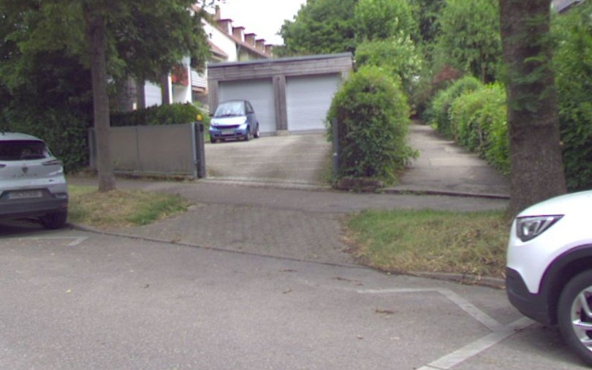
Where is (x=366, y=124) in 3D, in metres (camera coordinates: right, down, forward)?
(1.38, -1.15, 14.31)

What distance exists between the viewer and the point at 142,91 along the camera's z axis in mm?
24504

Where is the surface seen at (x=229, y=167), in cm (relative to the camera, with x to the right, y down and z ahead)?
(-185, -46, 2005)

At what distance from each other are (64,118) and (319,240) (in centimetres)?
1300

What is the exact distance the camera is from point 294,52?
124 ft

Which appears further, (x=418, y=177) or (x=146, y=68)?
(x=146, y=68)

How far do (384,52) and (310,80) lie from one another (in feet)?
12.4

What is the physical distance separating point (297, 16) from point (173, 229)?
33.2 metres

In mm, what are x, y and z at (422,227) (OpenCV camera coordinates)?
(1533, 500, 9044)

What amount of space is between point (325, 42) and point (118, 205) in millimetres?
26170

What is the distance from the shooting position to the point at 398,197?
13515 mm

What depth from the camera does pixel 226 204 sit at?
13857mm

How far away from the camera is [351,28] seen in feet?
122

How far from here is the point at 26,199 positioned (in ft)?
35.7

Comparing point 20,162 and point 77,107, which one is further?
point 77,107

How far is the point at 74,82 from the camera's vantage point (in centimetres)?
2049

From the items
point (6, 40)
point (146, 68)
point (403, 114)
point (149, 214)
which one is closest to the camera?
point (149, 214)

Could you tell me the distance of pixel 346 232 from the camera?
1027 centimetres

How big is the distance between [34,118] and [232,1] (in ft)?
38.0

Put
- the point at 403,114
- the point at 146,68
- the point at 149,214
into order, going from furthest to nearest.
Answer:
the point at 146,68 → the point at 403,114 → the point at 149,214

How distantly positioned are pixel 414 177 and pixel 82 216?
7108 millimetres

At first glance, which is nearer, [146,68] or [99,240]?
[99,240]

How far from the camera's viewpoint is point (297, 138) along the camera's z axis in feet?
98.7
